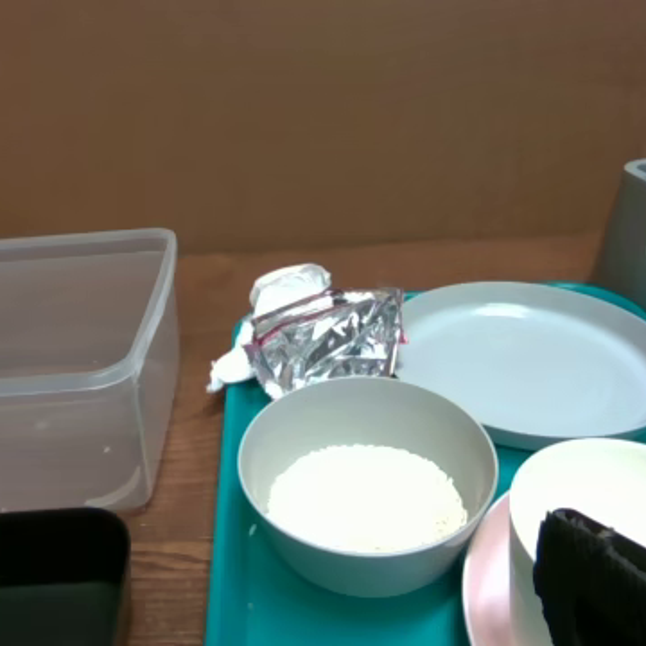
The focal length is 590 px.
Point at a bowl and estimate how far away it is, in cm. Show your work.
Location: (368, 483)
Edges: (249, 425), (469, 535)
Apparent size = √((469 − 249)² + (535 − 425)²) = 246 px
Real size ≈ 11.6 cm
Depth = focal length × real size / apparent size = 590 × 11.6 / 246 = 27.8 cm
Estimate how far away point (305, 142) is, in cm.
57.3
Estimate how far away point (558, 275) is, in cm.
52.2
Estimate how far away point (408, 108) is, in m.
0.552
